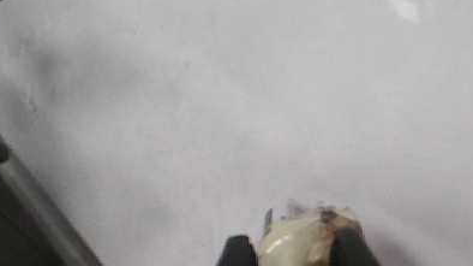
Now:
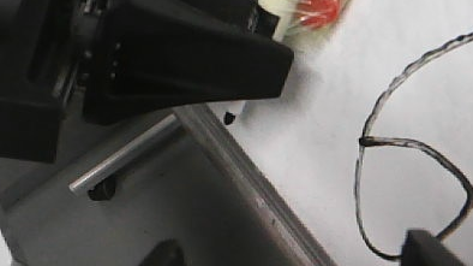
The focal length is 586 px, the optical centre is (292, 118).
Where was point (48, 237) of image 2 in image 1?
out of view
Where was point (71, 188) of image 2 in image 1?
out of view
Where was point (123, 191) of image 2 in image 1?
out of view
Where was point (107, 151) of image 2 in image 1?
out of view
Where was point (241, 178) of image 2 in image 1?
out of view
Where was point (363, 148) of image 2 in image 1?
out of view
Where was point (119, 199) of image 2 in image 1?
out of view
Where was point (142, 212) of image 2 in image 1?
out of view
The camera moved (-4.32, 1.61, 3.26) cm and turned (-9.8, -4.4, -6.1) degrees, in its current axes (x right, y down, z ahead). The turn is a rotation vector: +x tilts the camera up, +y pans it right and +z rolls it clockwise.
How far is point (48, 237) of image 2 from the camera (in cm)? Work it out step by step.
Match in image 1: out of view, so can't triangulate
Depth by eye ≈ 143.1 cm
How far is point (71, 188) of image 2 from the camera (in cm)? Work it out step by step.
Match in image 1: out of view, so can't triangulate
Depth by eye ≈ 141.9 cm
